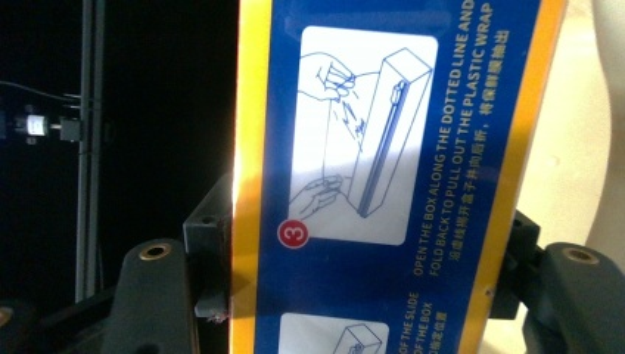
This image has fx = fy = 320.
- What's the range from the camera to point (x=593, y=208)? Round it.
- The depth is 8 inches.
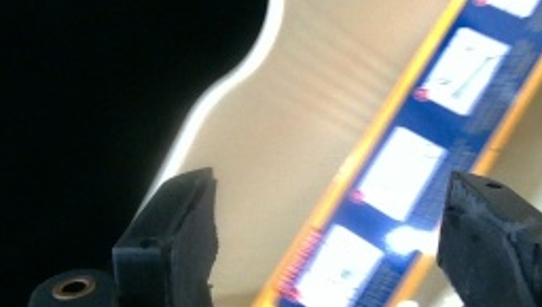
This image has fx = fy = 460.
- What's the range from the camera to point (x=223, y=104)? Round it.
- The depth is 10 inches.
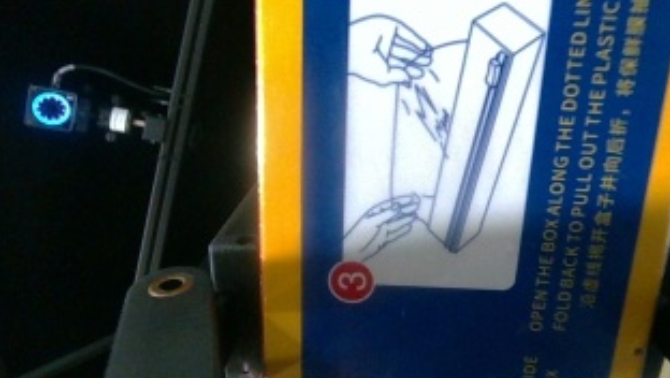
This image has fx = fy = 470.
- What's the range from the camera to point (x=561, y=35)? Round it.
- The depth is 2 inches.
